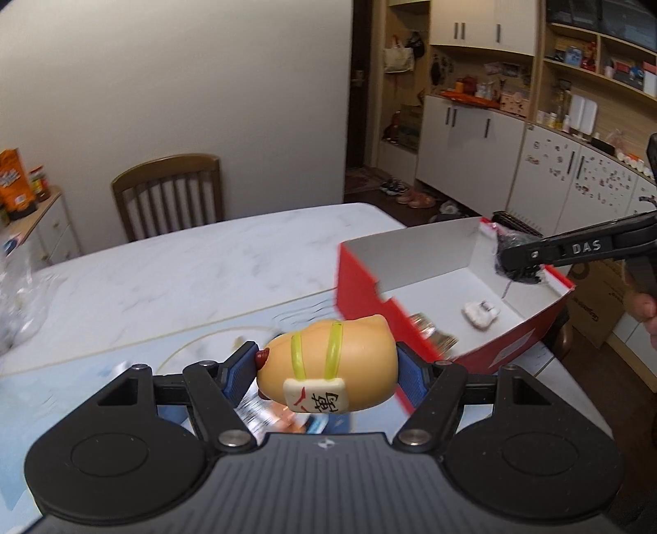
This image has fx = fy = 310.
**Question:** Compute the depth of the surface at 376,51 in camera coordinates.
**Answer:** 2470 mm, roughly.

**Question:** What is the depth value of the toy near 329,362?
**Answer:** The toy near 329,362 sits about 127 mm away.

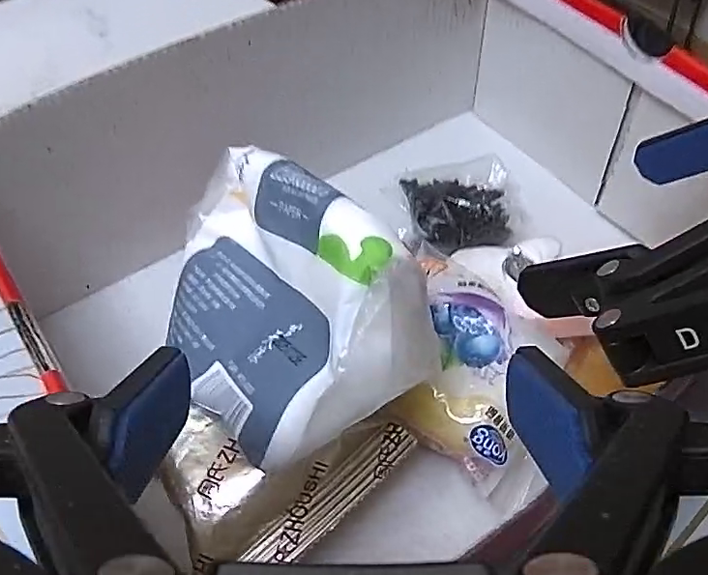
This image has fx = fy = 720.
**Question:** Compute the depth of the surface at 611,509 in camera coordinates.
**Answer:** 74 mm, roughly.

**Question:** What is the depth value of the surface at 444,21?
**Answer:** The surface at 444,21 sits about 353 mm away.

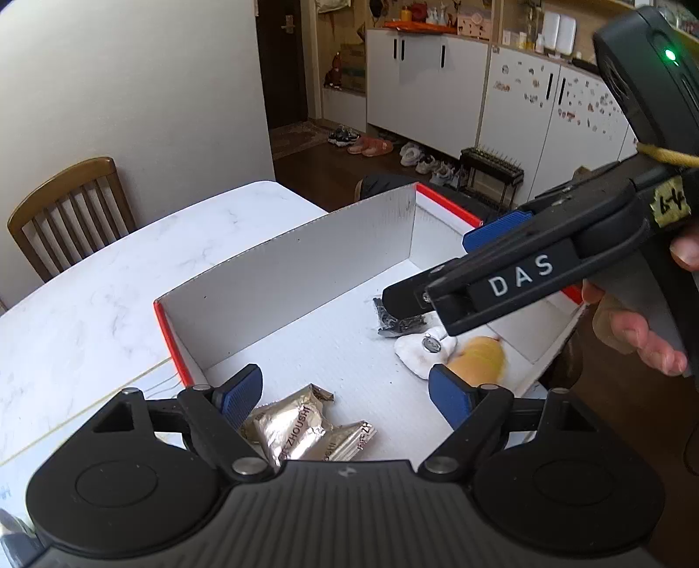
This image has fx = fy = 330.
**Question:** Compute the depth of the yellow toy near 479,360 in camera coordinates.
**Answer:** 258 mm, roughly.

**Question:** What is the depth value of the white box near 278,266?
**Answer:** The white box near 278,266 sits about 287 mm away.

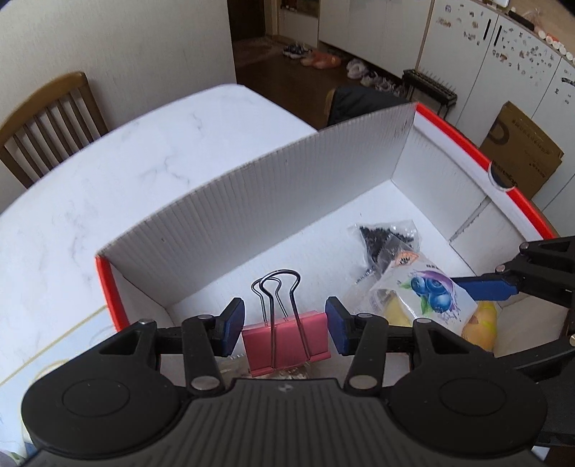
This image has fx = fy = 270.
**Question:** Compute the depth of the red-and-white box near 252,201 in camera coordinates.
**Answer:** 184 mm, roughly.

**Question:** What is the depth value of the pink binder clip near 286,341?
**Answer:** The pink binder clip near 286,341 sits about 140 mm away.

